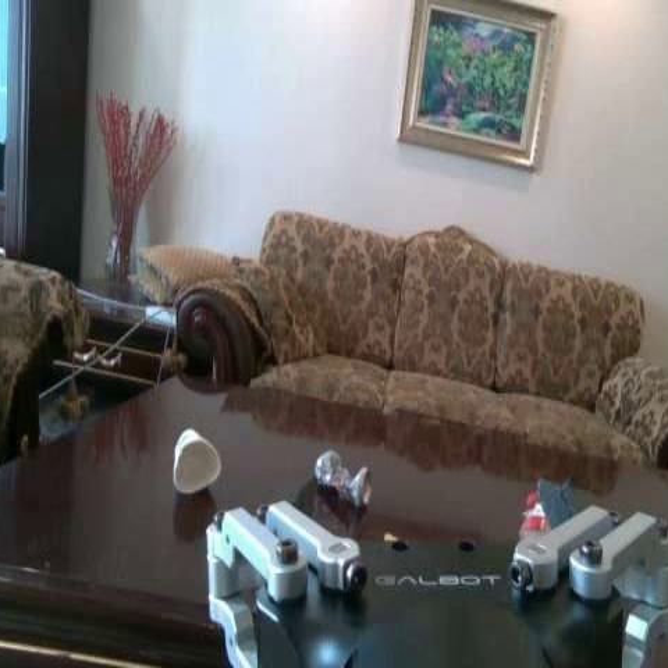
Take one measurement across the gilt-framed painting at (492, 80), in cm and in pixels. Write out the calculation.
Actual span ≈ 78.9 cm
Edge pixels: (409, 70), (547, 88)
Apparent span = √((547 − 409)² + (88 − 70)²) = 139 px
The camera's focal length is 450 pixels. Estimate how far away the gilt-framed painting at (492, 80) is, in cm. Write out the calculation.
Depth = focal length × actual span / apparent span = 450 × 78.9 / 139 = 255.4 cm
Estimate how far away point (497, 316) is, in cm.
241.6
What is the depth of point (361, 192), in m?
2.659
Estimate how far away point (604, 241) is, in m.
2.666
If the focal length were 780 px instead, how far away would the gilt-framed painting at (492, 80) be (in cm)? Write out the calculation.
Depth = focal length × actual span / apparent span = 780 × 78.9 / 139 = 442.7 cm
